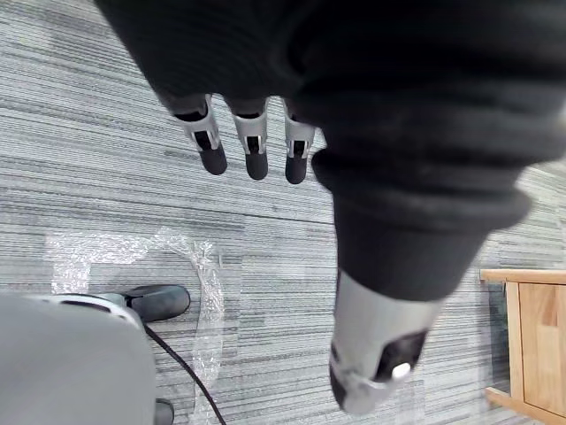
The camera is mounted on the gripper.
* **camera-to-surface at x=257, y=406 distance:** 59 cm
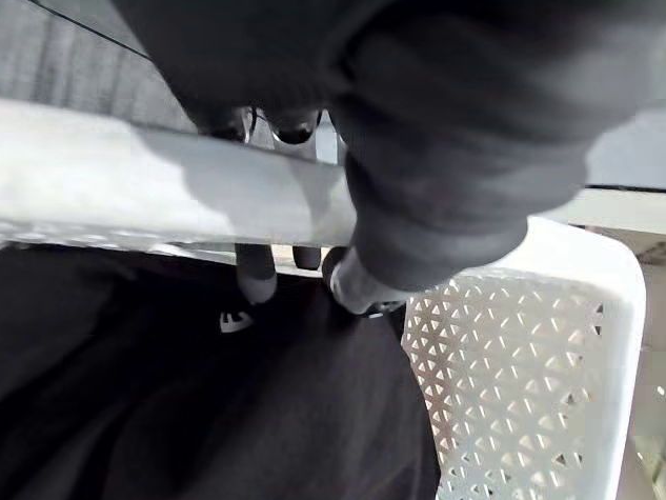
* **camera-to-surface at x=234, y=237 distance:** 8 cm
